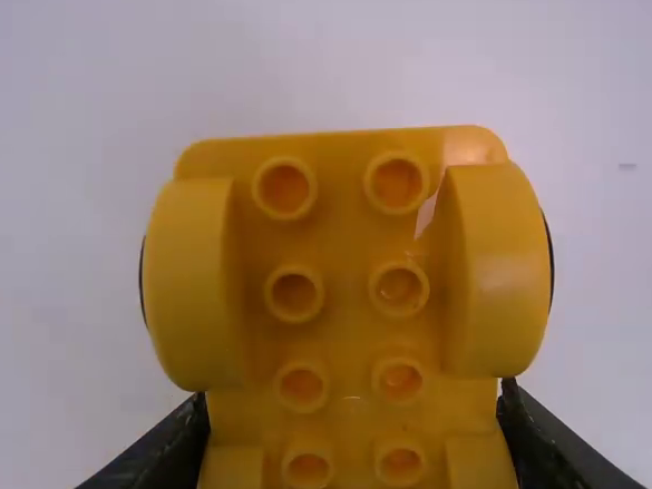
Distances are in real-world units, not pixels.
The distance from the point at (145, 388) to the point at (635, 172) is 22 centimetres.
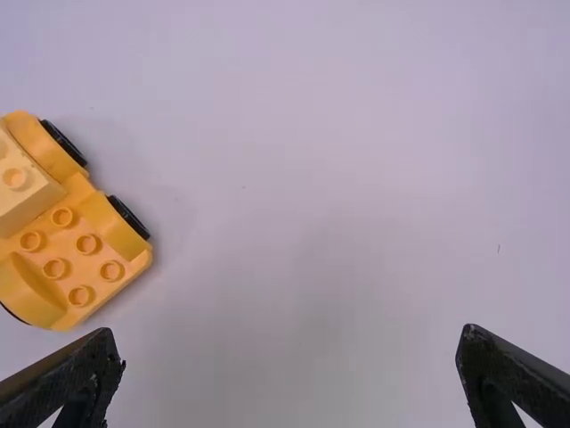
The distance from the point at (237, 42) to the point at (293, 177) is 9 centimetres.
